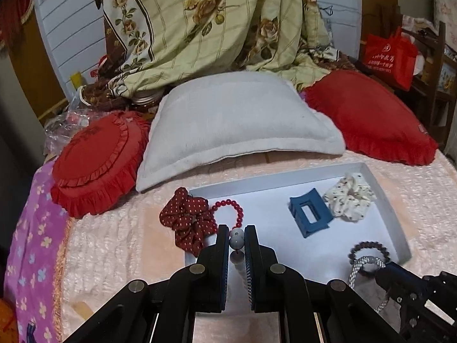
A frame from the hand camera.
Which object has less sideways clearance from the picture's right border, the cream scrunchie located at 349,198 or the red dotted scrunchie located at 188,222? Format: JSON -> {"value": "the cream scrunchie"}
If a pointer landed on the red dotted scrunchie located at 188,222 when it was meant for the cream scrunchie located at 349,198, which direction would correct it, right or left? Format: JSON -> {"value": "right"}
